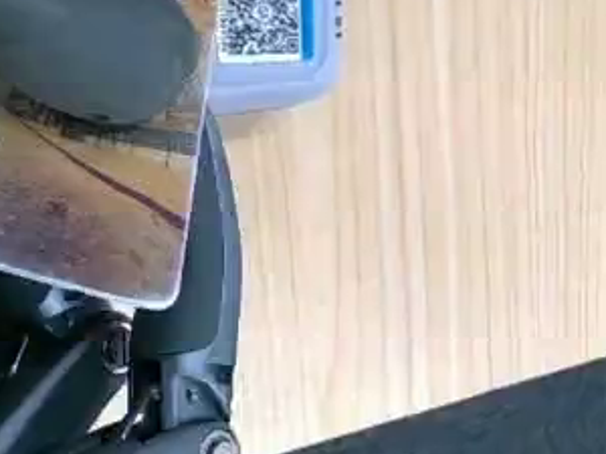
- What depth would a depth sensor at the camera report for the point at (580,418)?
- approx. 1307 millimetres
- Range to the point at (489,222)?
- approx. 279 millimetres
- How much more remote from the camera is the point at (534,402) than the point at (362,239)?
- approx. 996 millimetres
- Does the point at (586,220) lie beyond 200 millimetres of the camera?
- yes
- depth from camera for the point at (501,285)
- approx. 284 millimetres
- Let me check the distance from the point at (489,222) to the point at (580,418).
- approx. 1116 millimetres
